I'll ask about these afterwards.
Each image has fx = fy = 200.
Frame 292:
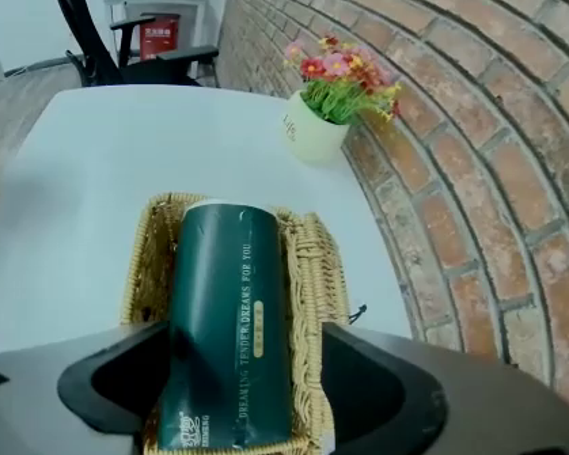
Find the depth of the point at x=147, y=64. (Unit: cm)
71.5 cm
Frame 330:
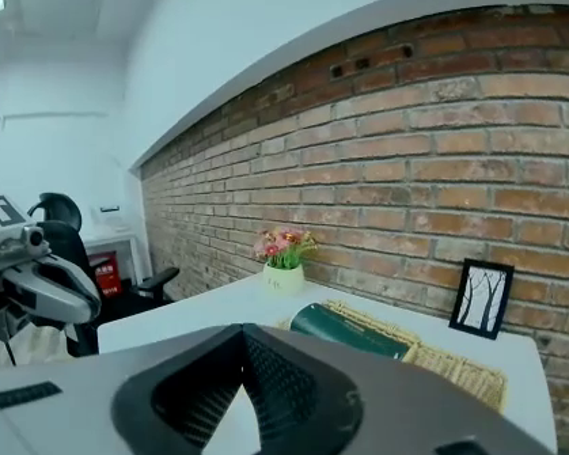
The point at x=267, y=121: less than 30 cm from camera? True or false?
False
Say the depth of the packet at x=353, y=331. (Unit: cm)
27.7 cm
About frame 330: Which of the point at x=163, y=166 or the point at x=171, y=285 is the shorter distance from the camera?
The point at x=163, y=166
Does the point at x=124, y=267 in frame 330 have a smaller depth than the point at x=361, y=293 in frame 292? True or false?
False
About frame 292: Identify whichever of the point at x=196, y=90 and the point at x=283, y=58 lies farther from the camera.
The point at x=283, y=58
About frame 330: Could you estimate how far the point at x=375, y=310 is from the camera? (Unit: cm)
49.3 cm
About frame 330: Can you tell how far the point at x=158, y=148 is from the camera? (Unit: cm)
130.4 cm
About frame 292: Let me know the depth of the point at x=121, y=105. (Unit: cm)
26.6 cm
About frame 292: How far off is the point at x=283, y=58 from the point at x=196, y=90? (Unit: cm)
42.5 cm
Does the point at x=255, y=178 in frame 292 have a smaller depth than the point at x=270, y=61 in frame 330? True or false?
True
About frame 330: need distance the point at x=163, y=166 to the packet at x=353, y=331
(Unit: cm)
168.8 cm
